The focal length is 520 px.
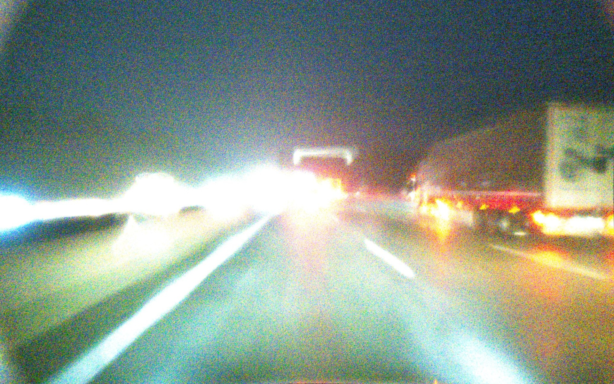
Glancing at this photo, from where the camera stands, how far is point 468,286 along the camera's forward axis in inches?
326

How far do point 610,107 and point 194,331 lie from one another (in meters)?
12.5

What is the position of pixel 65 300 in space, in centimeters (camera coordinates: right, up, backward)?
(-292, -125, -611)

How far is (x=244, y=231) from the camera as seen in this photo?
18196mm

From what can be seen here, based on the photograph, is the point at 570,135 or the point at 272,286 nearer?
the point at 272,286

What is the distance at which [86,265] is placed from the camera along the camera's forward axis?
278 inches

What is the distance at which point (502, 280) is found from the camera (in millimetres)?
8785

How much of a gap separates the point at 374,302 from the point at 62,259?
3.99m

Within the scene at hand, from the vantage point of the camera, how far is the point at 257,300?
7.01 m

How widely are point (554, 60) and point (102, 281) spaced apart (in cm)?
1201

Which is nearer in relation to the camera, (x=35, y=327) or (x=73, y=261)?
(x=35, y=327)

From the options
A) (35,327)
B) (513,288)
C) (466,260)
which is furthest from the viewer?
(466,260)

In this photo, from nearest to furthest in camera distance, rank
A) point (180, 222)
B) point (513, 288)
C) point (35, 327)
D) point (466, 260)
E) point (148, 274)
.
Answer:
1. point (35, 327)
2. point (513, 288)
3. point (148, 274)
4. point (466, 260)
5. point (180, 222)

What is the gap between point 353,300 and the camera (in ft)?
23.4

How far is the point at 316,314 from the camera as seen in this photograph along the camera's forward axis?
627 centimetres

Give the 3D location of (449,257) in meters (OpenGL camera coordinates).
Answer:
(3.09, -1.47, -11.63)

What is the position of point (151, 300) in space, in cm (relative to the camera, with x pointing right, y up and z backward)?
(-210, -139, -674)

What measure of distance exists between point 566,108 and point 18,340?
13.3 metres

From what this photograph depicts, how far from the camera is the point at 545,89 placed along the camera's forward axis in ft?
45.1

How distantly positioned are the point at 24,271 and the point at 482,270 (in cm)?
768

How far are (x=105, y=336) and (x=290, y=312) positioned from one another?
7.07 ft

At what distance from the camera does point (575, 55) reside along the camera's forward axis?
13345 mm

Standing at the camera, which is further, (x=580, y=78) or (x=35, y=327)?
(x=580, y=78)
